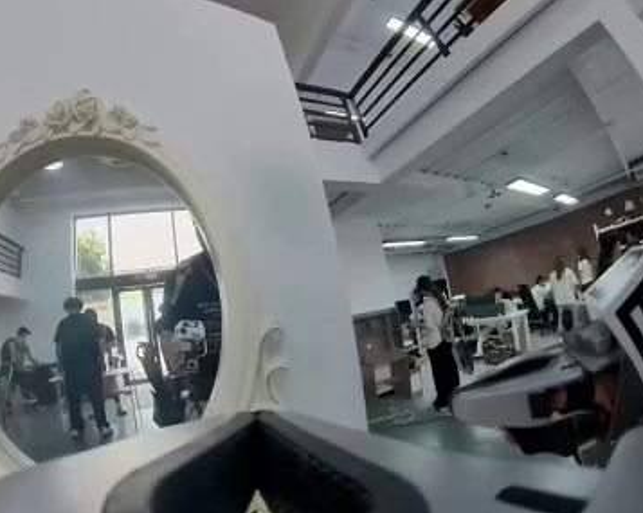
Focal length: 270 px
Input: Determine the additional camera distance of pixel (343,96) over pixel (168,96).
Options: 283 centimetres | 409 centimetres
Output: 283 centimetres
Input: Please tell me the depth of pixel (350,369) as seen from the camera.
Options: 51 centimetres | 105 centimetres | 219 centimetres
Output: 51 centimetres
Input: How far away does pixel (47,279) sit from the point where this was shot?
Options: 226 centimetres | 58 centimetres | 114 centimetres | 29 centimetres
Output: 29 centimetres
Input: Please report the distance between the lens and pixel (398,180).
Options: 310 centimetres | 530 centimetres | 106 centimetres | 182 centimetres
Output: 310 centimetres
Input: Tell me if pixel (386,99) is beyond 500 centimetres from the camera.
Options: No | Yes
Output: No
